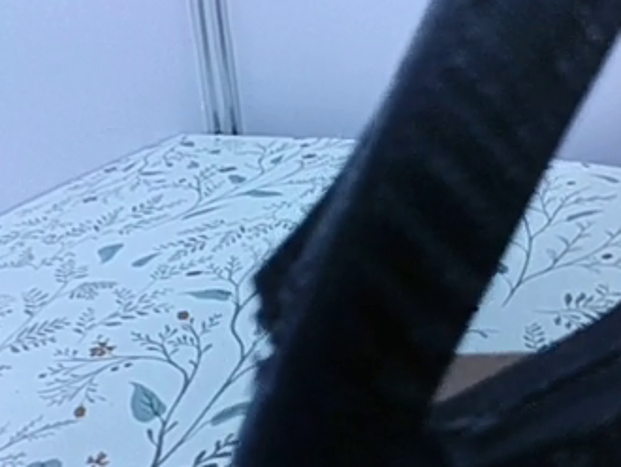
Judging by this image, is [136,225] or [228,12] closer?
[136,225]

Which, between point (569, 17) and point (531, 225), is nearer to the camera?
point (569, 17)

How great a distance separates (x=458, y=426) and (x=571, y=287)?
29.4cm

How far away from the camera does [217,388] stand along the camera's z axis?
26.8 centimetres

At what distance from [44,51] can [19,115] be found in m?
0.067

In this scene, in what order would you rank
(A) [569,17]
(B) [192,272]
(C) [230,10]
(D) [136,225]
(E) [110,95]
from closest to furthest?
(A) [569,17]
(B) [192,272]
(D) [136,225]
(E) [110,95]
(C) [230,10]

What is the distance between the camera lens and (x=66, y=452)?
238 millimetres

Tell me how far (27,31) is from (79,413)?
43.9cm

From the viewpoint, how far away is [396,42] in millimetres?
622

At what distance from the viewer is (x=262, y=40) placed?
2.364 ft

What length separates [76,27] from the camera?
60.7 cm

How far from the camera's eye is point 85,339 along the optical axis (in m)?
0.322

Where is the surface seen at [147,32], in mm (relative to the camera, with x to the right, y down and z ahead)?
(-184, -224, 683)

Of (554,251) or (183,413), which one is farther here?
(554,251)

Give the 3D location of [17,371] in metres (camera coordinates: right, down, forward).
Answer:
(-0.151, 0.066, 0.301)

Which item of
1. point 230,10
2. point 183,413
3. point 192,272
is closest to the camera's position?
point 183,413

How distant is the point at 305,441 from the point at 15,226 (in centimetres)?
54.5

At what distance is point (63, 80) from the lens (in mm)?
606

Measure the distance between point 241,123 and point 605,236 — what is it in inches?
20.32

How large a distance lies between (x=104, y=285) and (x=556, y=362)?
36.6 cm

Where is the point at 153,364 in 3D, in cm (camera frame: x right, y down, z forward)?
(-7.5, 6.0, 29.2)

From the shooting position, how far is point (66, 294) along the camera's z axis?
0.377m

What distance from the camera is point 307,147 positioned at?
613 millimetres
